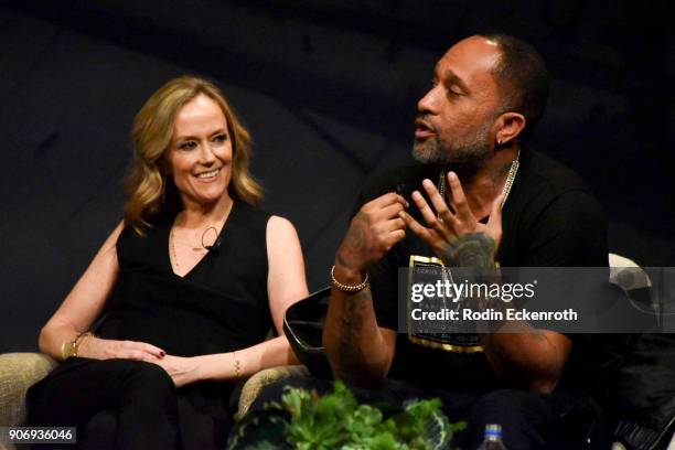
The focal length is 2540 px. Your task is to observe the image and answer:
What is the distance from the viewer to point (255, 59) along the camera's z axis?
871 centimetres

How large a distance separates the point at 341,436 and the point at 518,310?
1.81 m

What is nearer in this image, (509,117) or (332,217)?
(509,117)

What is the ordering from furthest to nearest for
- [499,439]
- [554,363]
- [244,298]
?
[244,298]
[554,363]
[499,439]

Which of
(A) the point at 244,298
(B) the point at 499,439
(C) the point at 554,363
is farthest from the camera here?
(A) the point at 244,298

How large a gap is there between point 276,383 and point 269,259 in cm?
122

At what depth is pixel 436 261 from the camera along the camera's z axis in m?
6.72

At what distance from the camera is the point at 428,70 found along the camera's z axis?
867 cm

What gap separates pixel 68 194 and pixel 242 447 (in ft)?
13.3

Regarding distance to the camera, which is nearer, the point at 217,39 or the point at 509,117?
the point at 509,117

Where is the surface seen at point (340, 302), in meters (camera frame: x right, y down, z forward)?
(0.01, 0.19, 6.37)

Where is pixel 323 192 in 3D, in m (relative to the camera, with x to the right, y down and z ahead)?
(-0.05, -0.11, 8.77)

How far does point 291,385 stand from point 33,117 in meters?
2.67

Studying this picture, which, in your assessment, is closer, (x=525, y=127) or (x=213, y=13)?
(x=525, y=127)

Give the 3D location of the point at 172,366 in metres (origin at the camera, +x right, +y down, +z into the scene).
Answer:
(-0.46, 0.40, 7.12)

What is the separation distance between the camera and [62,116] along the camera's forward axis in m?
8.73

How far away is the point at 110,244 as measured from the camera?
7812 millimetres

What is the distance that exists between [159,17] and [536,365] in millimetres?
2857

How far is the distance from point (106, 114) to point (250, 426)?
4.01 metres

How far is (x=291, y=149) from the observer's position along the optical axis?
8734 mm

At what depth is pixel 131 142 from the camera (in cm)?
853

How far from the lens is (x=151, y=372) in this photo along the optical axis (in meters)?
6.76

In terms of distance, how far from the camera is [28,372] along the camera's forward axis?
7.16m
